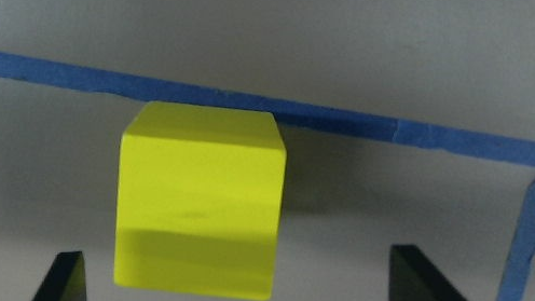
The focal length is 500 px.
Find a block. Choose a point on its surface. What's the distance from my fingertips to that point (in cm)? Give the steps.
Where the fingertips would meet: at (233, 259), depth ≈ 16.0 cm
Block: at (201, 196), depth ≈ 15.2 cm
Forward = object depth - fingertip depth = 15.2 - 16.0 = -0.8 cm
Right of the fingertips ≈ -1.0 cm
Down from the fingertips ≈ -2.2 cm
Distance = sqrt(forward^2 + right^2 + down^2) = sqrt((-0.8)^2 + (-1.0)^2 + (-2.2)^2) = 2.5 cm
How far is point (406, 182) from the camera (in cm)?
19.7
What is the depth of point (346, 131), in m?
0.196
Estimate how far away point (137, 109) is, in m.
0.200
